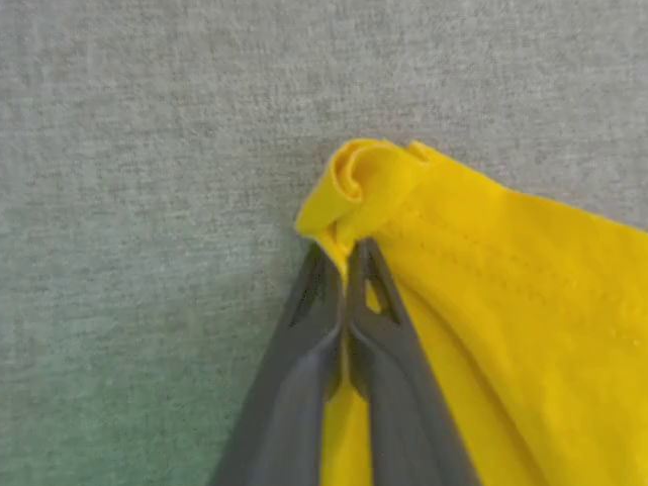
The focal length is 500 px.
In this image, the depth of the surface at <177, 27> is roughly 9 centimetres.
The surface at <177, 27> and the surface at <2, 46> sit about 3 centimetres from each other.
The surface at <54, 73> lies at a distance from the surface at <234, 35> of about 3 centimetres.
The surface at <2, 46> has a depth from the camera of 8 centimetres.
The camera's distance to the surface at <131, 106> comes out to 9 centimetres.
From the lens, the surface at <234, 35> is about 9 centimetres away.
